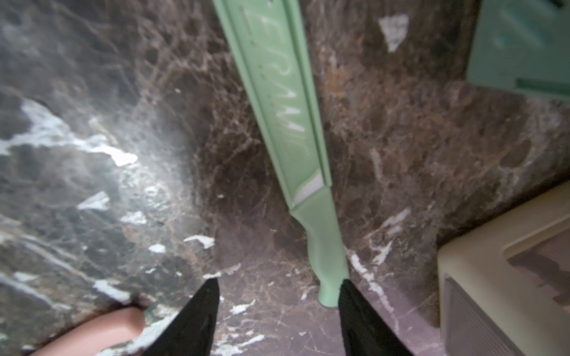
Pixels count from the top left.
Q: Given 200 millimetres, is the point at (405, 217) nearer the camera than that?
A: Yes.
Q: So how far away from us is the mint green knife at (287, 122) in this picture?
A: In camera coordinates, the mint green knife at (287, 122) has a depth of 68 millimetres.
